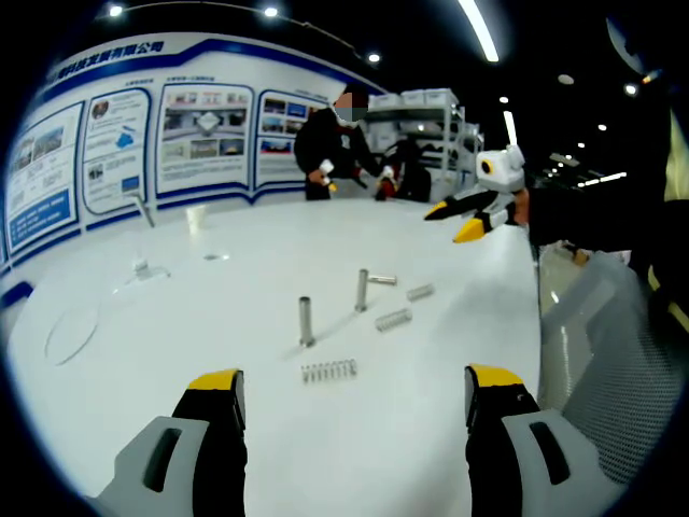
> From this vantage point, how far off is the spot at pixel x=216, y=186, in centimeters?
179.7cm
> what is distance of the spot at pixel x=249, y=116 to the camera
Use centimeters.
173.6cm
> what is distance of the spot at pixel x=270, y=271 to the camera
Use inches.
15.8in
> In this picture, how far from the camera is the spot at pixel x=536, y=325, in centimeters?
26.9cm
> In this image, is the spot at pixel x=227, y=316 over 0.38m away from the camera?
nope
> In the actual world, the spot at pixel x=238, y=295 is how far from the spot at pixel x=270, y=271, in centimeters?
9.4cm
